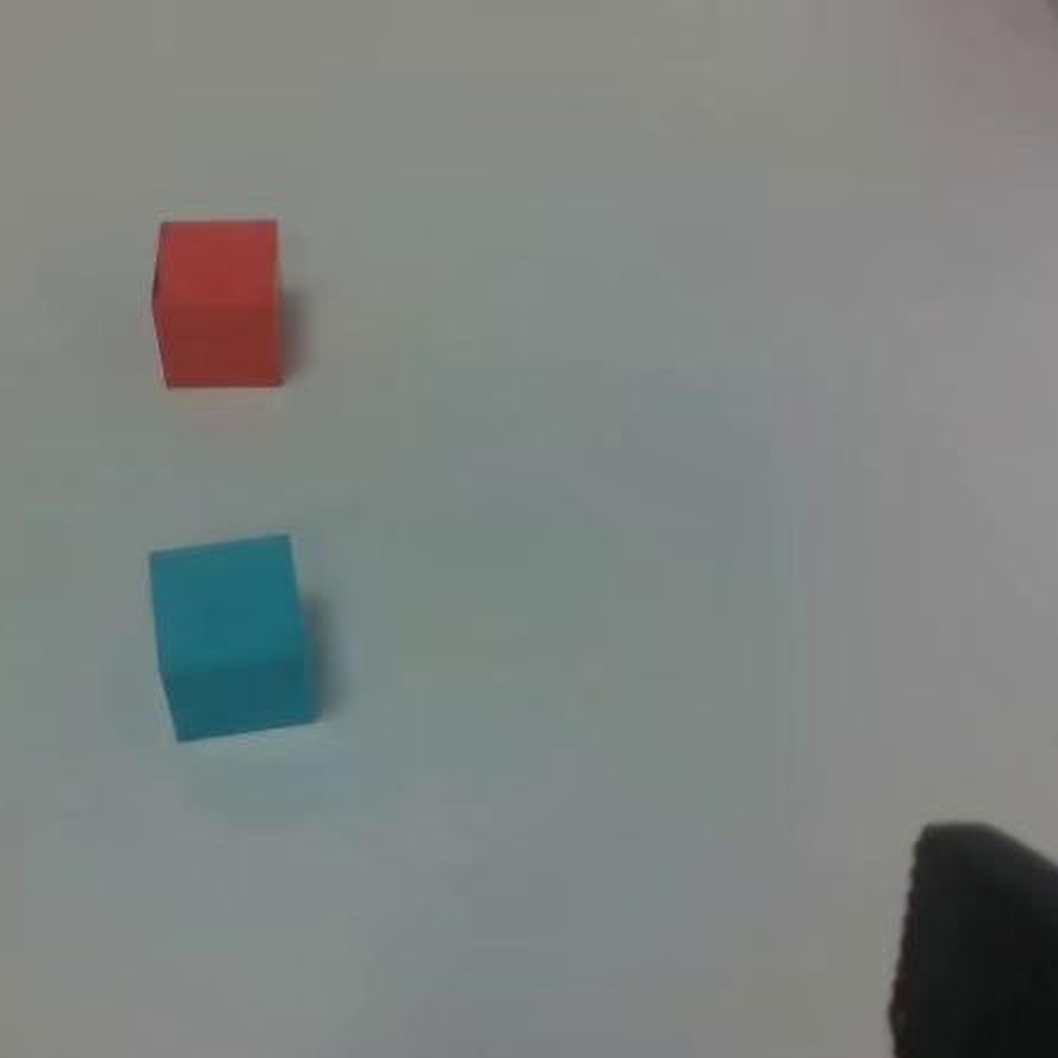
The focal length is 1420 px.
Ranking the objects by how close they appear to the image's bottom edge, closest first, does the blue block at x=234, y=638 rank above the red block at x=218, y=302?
Yes.
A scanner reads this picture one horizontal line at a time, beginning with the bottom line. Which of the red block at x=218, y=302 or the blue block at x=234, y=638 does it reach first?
The blue block.
